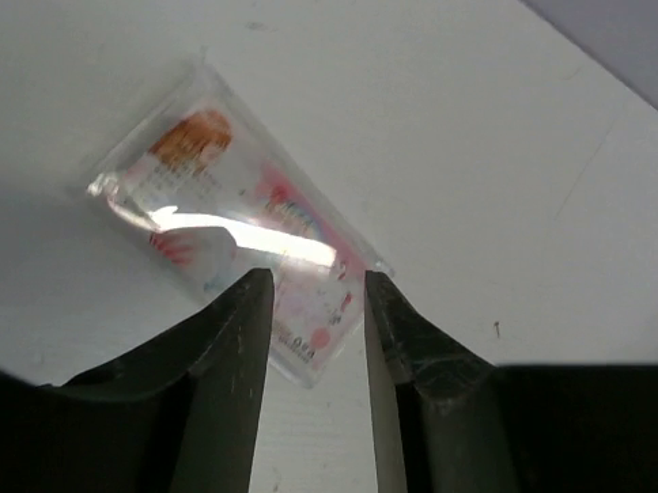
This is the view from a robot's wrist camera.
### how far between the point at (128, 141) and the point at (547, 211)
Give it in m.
around 0.233 meters

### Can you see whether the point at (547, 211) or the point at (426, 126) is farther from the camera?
the point at (547, 211)

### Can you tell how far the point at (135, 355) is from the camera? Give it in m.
around 0.090 meters

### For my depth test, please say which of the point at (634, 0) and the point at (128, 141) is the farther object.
the point at (634, 0)

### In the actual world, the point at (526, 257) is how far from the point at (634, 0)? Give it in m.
around 0.141 meters

